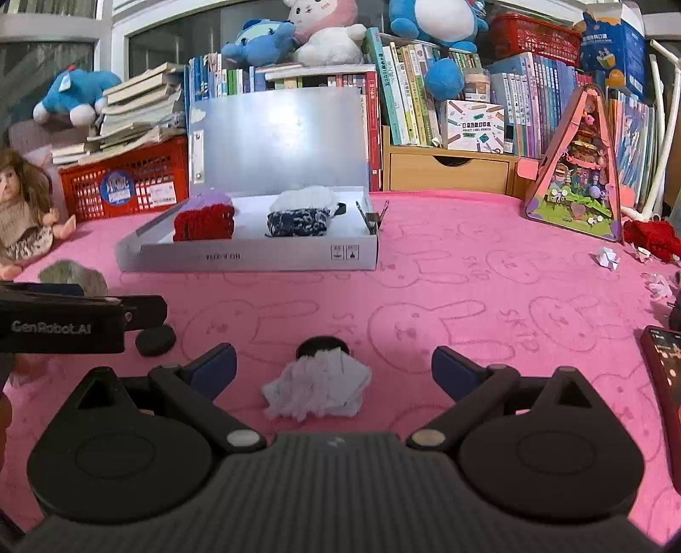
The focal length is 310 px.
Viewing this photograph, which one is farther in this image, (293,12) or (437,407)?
(293,12)

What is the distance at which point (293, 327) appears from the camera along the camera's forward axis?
9.12 inches

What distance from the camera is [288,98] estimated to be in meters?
0.513

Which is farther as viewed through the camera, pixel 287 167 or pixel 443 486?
pixel 287 167

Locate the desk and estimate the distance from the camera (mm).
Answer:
(468, 289), 272 mm

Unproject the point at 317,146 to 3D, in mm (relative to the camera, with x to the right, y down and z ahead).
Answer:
(-34, -220, 533)

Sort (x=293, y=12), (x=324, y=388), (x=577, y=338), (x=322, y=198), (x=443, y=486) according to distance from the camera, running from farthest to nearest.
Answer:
(x=293, y=12), (x=322, y=198), (x=577, y=338), (x=324, y=388), (x=443, y=486)

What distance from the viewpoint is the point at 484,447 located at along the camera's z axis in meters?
0.050

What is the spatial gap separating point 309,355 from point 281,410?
45mm

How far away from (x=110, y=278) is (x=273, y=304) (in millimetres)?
222

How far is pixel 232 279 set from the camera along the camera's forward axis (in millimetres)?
296

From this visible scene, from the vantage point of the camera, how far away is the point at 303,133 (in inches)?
20.76

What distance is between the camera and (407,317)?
240 millimetres

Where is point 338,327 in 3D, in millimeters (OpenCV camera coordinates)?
(1, 42, 231)

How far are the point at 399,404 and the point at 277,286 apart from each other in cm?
16.1

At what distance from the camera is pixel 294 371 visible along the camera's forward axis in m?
0.170

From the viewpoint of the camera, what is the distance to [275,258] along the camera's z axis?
0.995 ft

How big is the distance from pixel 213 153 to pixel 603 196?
672 mm
